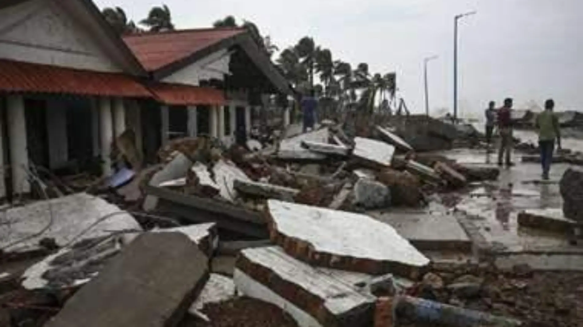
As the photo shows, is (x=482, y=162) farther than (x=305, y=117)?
No

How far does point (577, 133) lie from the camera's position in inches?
1347

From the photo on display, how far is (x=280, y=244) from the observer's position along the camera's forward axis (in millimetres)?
5523

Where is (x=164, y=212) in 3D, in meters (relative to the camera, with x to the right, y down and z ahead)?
(-1.59, 0.61, 7.86)

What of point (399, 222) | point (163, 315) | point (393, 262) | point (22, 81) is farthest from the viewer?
point (22, 81)

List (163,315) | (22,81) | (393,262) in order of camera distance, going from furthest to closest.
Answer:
(22,81)
(393,262)
(163,315)

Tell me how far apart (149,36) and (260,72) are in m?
3.75

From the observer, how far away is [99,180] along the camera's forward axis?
11.4 metres

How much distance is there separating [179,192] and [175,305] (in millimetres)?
3288

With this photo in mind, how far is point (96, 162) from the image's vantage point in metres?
13.7

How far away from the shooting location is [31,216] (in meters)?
8.03

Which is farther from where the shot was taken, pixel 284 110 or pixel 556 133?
pixel 284 110

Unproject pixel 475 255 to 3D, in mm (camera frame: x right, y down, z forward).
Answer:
(2034, 1016, 6941)

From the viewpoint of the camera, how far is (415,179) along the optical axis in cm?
1112

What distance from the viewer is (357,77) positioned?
57.9 metres

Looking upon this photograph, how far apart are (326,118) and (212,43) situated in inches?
561

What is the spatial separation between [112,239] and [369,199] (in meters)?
4.53

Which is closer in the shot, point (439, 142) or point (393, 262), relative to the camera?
point (393, 262)

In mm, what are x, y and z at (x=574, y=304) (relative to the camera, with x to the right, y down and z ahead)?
(2271, 1134, 5051)

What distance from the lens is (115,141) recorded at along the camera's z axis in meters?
13.9

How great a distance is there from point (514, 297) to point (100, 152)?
1110 cm

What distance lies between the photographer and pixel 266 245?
250 inches

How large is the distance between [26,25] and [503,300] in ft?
31.8
